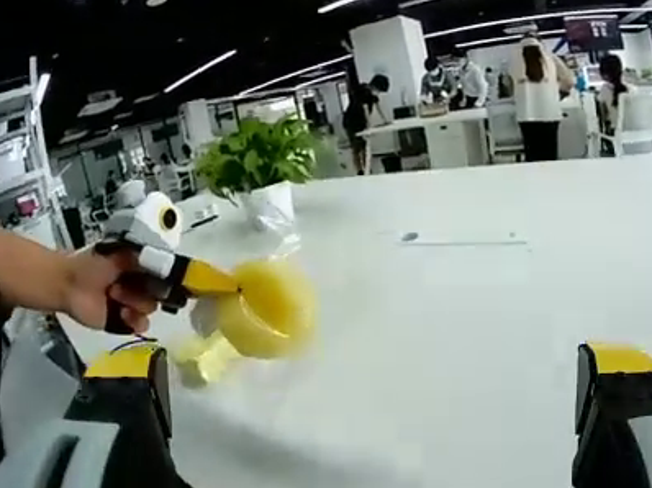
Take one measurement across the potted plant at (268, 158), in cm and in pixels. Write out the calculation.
Actual size ~ 30.2 cm
Edges: (235, 201), (300, 119)
Size in pixels = sqrt((300 - 235)**2 + (201 - 119)**2) = 105 px
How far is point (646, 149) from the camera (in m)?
1.834
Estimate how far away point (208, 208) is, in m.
1.346
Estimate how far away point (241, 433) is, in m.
0.282
